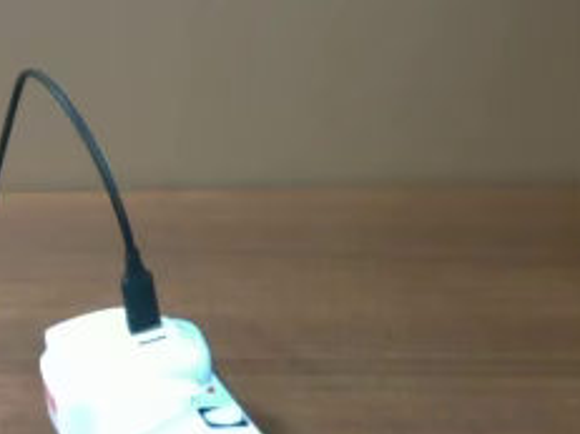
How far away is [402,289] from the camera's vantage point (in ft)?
1.665

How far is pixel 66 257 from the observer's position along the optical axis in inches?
21.43

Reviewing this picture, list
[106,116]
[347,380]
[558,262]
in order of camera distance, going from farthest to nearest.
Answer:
[106,116]
[558,262]
[347,380]

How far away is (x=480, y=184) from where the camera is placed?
0.658 m

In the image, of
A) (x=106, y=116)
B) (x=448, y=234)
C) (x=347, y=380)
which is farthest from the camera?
(x=106, y=116)

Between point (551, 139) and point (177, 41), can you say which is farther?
point (551, 139)

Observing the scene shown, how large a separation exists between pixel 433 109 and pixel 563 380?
0.888ft

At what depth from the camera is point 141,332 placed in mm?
357

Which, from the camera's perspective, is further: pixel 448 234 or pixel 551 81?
pixel 551 81

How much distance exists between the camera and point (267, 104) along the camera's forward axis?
62.5 centimetres

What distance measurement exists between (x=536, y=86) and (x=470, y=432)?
33.3 centimetres

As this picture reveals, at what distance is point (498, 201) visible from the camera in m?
0.623

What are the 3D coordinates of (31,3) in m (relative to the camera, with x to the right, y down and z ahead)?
(-0.185, -0.153, 0.584)

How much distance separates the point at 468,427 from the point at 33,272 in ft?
0.958

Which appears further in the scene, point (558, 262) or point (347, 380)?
point (558, 262)

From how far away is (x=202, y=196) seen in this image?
627 millimetres

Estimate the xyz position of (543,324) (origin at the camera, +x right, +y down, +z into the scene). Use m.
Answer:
(0.147, 0.062, 0.469)

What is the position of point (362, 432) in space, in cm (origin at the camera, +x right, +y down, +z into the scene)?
(3.5, 10.2, 38.7)

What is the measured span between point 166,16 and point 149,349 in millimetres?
320

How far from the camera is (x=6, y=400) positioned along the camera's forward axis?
1.342ft

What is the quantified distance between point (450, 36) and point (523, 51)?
5.9cm

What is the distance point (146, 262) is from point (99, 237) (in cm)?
5.4

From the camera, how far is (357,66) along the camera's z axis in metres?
0.615
